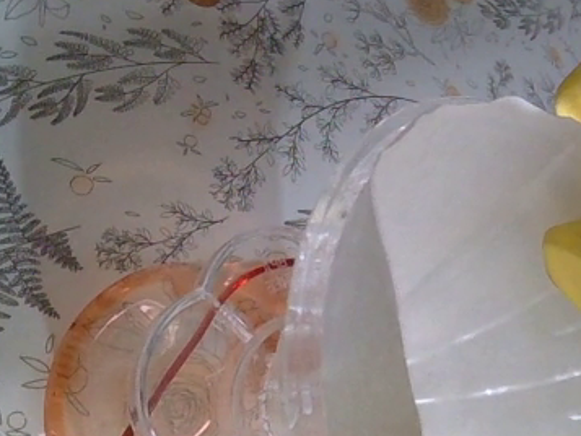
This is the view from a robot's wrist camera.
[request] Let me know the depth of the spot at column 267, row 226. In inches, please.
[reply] about 11.3 in
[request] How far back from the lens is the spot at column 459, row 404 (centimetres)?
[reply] about 14.0 cm
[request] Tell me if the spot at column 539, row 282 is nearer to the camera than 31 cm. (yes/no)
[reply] yes
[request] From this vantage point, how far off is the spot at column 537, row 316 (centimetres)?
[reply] about 14.2 cm
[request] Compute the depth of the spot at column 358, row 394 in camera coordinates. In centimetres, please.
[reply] about 8.1 cm
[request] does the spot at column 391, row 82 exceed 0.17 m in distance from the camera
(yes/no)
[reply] yes
